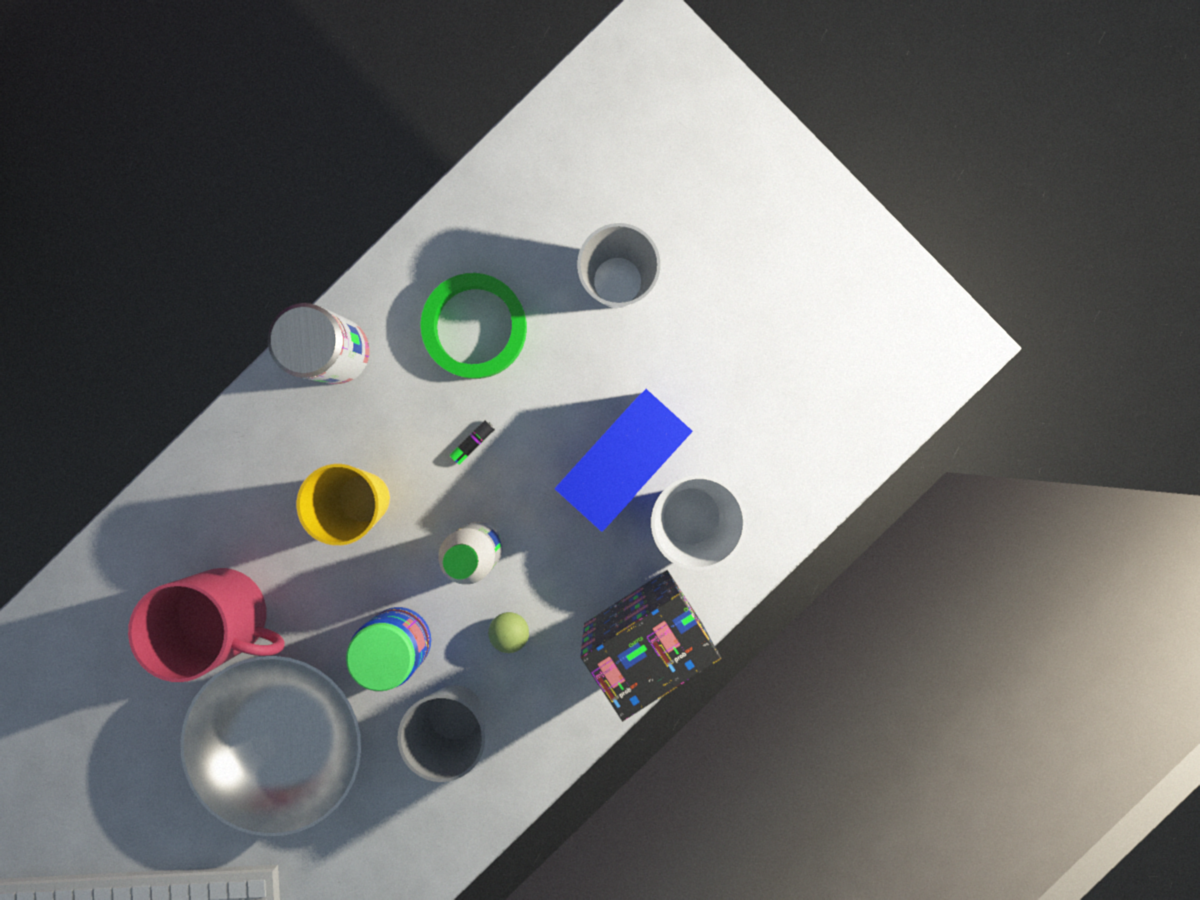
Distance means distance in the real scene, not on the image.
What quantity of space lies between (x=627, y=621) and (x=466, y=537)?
16.4cm

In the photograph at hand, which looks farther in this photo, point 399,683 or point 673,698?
point 673,698

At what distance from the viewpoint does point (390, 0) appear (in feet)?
5.96

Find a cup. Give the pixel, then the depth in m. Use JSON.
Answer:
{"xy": [443, 734], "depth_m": 1.087}

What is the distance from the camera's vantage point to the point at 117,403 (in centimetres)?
182.6

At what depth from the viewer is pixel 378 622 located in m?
1.01

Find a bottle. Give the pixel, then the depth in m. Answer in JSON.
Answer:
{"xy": [470, 553], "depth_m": 0.953}

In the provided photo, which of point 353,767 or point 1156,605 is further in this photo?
point 353,767

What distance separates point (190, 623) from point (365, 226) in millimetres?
914

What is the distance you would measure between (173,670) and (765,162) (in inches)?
29.21

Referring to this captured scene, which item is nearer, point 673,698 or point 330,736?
point 330,736

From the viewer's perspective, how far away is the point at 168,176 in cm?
182.2

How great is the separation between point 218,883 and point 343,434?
0.46 metres

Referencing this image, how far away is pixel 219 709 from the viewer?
1071mm

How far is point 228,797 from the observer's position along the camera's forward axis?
3.483 ft

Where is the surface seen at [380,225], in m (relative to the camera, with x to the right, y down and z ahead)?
(-0.365, -0.373, 1.822)

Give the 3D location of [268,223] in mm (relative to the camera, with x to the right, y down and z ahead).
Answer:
(-551, -377, 1822)

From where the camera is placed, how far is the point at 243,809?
1.06 meters

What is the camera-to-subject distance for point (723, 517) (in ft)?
3.50
